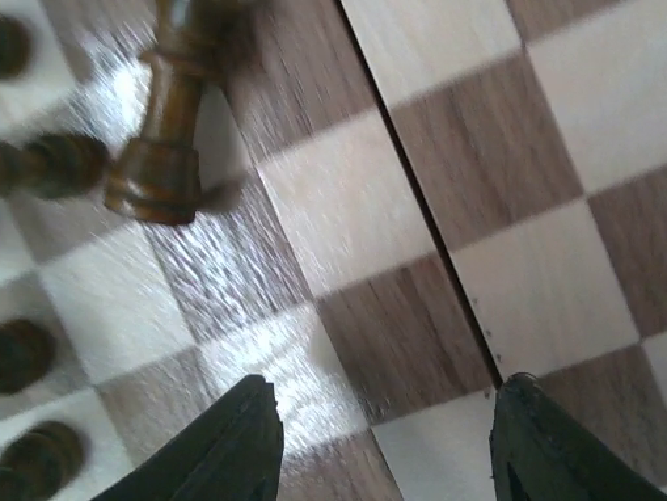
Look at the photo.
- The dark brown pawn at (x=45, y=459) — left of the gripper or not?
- Yes
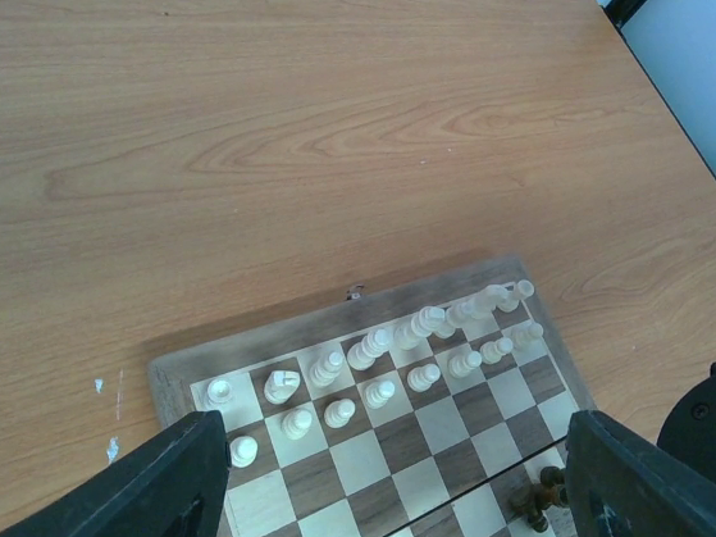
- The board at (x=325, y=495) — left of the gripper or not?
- Yes
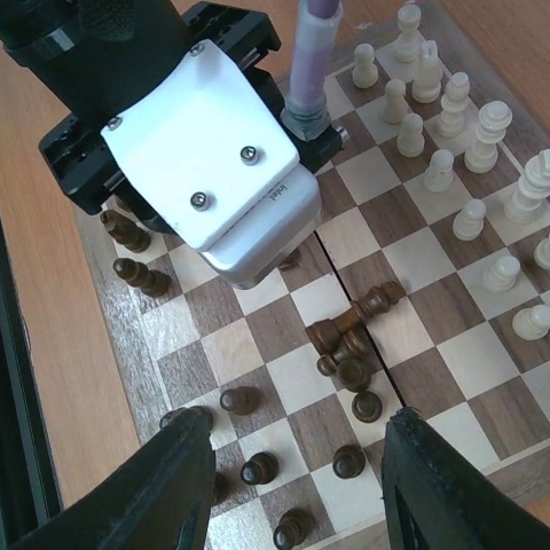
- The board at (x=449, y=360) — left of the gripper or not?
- No
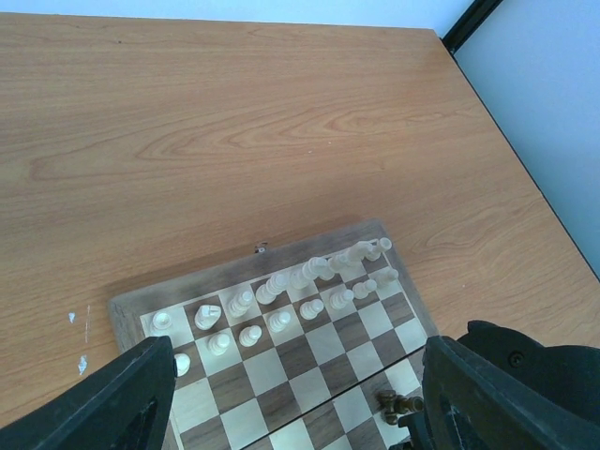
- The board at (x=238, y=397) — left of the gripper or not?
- Yes
